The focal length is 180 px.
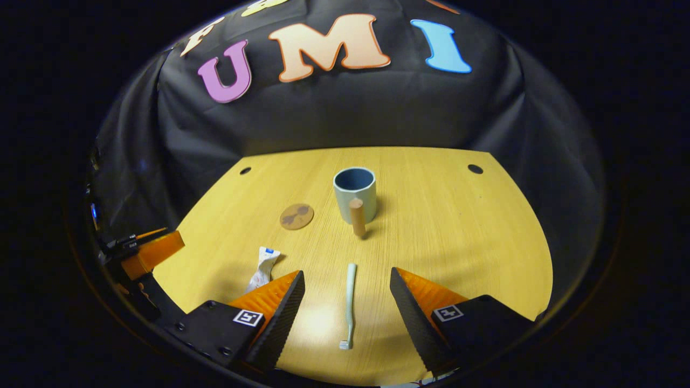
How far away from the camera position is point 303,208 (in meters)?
0.404

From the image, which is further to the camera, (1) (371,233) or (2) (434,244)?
(1) (371,233)

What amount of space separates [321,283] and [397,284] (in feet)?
0.571

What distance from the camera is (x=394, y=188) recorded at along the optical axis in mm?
409

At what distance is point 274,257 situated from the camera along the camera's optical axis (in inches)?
11.24

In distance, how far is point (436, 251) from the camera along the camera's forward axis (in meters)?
0.263

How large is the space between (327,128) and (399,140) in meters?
0.258

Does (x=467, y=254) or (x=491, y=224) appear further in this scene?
(x=491, y=224)

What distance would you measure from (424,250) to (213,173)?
0.959 meters

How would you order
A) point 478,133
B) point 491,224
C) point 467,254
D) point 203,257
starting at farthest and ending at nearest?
point 478,133
point 203,257
point 491,224
point 467,254

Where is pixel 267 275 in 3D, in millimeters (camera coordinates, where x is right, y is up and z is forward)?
(-139, -155, 263)

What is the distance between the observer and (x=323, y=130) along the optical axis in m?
0.578

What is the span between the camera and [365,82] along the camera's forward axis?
42.7 centimetres

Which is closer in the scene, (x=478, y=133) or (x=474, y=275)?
(x=474, y=275)

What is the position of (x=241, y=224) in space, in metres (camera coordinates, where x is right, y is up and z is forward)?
(-0.265, -0.073, 0.389)

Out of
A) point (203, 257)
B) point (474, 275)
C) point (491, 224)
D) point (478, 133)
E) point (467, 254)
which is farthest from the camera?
point (478, 133)

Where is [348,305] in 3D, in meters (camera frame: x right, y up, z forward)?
(0.006, -0.181, 0.218)

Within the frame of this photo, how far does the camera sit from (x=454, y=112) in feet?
1.406

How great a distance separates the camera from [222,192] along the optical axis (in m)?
0.523

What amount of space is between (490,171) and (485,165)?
3.7 centimetres

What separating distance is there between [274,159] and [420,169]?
1.765ft

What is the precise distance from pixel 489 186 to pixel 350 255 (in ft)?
1.356

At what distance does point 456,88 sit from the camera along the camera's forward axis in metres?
0.360
